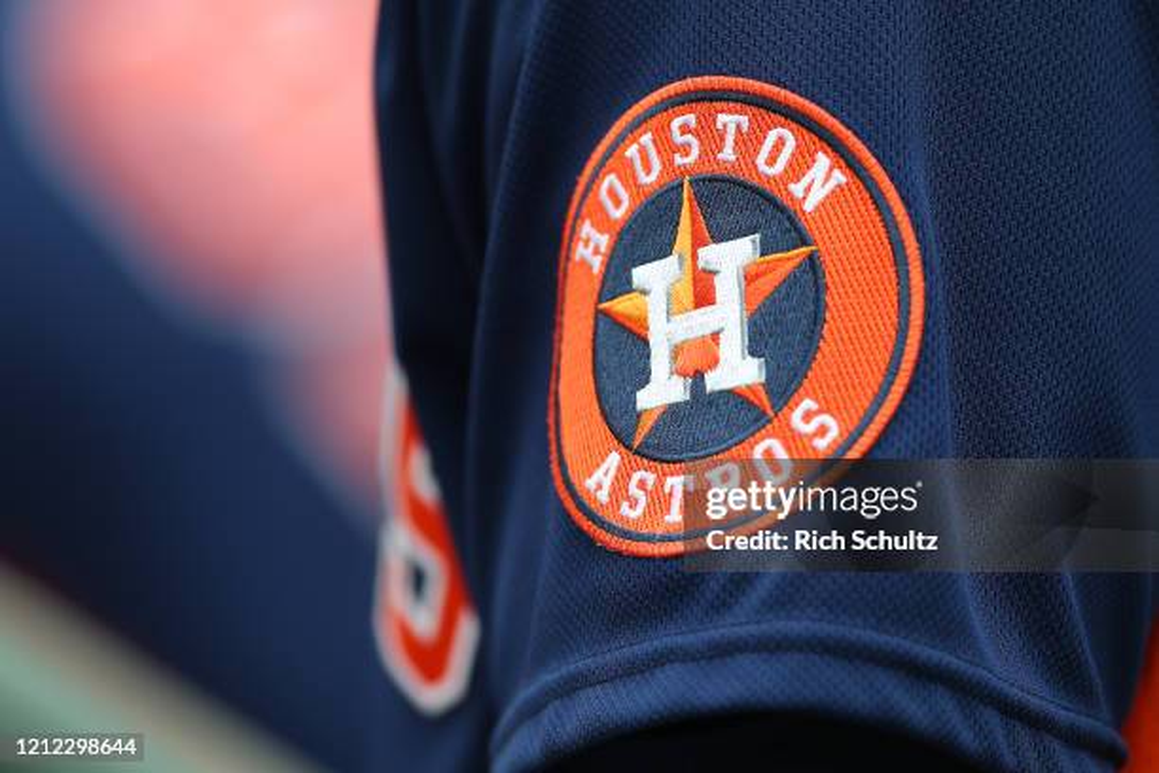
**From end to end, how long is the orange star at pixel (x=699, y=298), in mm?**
49 millimetres

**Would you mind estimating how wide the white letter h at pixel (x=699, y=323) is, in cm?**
3.2 centimetres

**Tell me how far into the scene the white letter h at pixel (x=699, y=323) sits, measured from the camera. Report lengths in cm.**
40.6 centimetres

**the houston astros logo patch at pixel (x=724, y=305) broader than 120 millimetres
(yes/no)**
no

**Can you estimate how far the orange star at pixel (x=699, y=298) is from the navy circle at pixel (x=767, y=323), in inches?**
0.6 inches

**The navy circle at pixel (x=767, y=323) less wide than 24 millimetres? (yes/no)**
no

